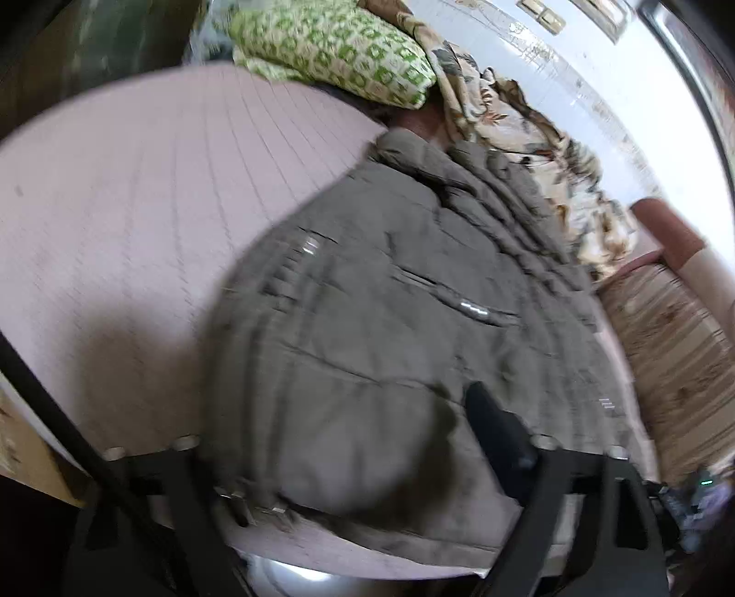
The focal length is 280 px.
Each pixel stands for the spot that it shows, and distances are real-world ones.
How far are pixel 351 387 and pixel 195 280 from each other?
0.102 meters

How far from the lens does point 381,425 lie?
4.02 inches

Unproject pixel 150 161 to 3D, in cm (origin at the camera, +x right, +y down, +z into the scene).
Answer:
(-18.5, -12.5, 16.6)

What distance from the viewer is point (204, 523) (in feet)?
0.135

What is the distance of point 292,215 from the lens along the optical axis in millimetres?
174

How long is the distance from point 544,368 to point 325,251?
0.642ft

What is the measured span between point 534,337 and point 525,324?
15mm

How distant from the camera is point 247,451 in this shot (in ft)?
0.253

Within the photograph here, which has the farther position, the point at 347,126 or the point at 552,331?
the point at 347,126

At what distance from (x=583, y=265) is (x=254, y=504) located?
89.9cm

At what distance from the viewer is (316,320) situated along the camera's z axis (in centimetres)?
11.9

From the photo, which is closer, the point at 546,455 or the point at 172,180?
the point at 546,455

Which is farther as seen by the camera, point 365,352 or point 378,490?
point 365,352

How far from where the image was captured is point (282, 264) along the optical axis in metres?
0.130

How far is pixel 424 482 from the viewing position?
0.094 metres

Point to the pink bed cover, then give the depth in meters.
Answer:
(137,220), 0.132 meters

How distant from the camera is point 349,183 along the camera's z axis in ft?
0.735

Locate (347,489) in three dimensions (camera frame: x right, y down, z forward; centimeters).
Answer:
(-0.7, 6.4, 8.4)
